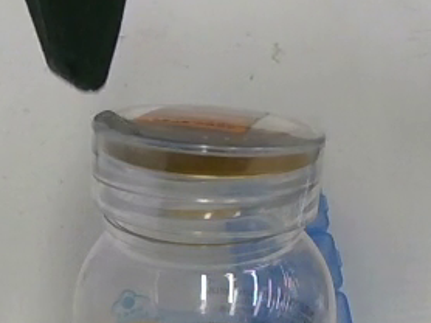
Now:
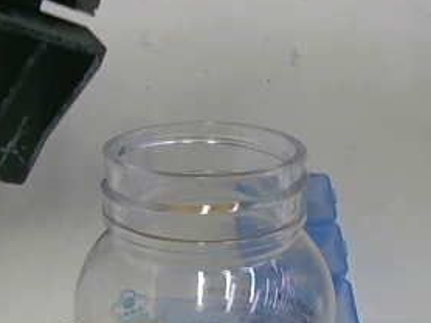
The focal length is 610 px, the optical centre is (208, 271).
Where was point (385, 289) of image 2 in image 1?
[377, 297]
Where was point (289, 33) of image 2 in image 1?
[270, 26]
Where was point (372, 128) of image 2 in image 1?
[359, 127]
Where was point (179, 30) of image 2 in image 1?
[156, 22]
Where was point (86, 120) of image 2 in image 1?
[62, 120]
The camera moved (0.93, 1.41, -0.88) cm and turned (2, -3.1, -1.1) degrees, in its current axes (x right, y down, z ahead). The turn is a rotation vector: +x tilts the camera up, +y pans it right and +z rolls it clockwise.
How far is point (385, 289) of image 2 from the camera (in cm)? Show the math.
Match in image 1: (377, 297)
Lens distortion: small
With the camera's turn undone = (377, 297) rotated by (-2, 3.1, 1.1) degrees = (413, 323)
Disparity in y = 323 - 289 = 34 px
Pixels from centre = 323 - 271 = 52 px
Depth = (focal length * move down - pixels from centre * move ahead) / disparity = (610 * 1.41 - 52 * (-0.88)) / 34 = (860.1 - (-45.76)) / 34 = 905.86 / 34 = 26.6 cm
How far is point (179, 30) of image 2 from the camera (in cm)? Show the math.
Match in image 1: (156, 22)
Lens distortion: small
With the camera's turn undone = (156, 22) rotated by (-2, 3.1, 1.1) degrees = (194, 47)
Disparity in y = 47 - 30 = 17 px
Pixels from centre = 47 - 271 = -224 px
Depth = (focal length * move down - pixels from centre * move ahead) / disparity = (610 * 1.41 - (-224) * (-0.88)) / 17 = (860.1 - 197.12) / 17 = 662.98 / 17 = 39.0 cm
